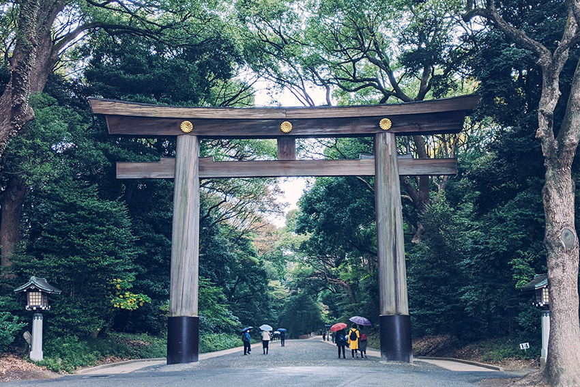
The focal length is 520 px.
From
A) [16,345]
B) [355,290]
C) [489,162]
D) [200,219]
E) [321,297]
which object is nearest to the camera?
[16,345]

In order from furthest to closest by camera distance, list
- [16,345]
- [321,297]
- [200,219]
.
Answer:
[321,297] > [200,219] > [16,345]

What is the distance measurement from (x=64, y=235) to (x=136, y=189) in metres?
6.59

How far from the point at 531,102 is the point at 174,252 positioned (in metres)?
12.8

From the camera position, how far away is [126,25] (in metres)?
21.7

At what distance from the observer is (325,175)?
15.0 m

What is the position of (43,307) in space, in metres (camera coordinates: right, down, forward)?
(-6.98, 3.23, 14.61)

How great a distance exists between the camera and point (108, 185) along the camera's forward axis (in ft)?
69.6

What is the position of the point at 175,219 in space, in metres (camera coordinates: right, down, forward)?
(-3.19, 0.72, 14.31)

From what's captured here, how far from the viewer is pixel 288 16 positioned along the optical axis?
23109 mm

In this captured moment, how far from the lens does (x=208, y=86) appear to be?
24.7 meters

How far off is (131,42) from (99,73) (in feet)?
6.31

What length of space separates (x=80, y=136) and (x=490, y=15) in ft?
47.3

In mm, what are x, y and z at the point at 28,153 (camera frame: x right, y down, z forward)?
(-8336, -1261, 16438)

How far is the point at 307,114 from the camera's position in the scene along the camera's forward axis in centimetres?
1483

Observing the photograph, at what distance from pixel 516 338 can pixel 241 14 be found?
1766 cm

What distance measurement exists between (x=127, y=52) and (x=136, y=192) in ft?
19.9

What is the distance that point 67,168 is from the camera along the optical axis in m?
17.7

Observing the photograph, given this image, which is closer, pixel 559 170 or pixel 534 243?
pixel 559 170

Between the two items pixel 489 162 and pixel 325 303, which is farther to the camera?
pixel 325 303

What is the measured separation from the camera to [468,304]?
61.6ft

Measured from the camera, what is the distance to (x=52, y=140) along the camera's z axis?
1723 cm

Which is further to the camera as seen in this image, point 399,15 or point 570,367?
point 399,15
